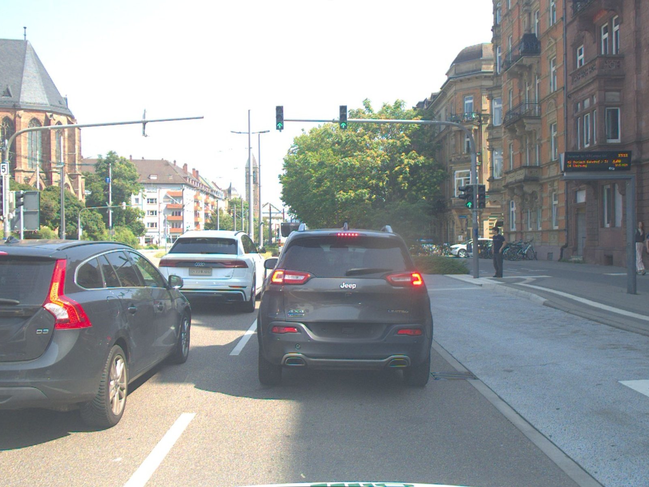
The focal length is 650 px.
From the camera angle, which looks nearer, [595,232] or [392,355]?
[392,355]

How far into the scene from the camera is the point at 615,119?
3047 cm

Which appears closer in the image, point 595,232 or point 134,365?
point 134,365

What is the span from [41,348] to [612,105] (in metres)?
28.2

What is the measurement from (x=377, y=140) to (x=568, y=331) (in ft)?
182

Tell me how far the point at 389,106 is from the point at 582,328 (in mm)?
59969

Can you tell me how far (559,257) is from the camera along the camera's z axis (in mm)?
35383

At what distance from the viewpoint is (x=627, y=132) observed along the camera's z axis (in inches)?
1097

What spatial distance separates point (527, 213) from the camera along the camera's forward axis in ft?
139

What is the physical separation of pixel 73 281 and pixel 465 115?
60.3 meters

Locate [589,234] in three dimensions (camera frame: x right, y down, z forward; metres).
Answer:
(12.94, -0.41, 31.85)

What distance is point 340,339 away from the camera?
6338mm

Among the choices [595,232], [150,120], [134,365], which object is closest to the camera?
[134,365]

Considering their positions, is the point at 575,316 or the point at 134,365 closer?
the point at 134,365

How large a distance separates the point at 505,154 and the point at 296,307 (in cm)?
4243

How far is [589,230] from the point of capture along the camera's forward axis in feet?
104

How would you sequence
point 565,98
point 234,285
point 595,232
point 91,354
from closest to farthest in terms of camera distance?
1. point 91,354
2. point 234,285
3. point 595,232
4. point 565,98

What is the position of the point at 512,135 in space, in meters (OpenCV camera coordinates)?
(12.23, -6.68, 42.52)

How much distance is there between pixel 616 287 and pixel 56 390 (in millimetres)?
16179

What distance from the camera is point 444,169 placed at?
68229mm

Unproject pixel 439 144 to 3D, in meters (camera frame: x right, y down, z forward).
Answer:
(12.05, -9.92, 68.66)

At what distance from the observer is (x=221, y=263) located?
1298 centimetres

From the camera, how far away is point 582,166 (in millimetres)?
15861
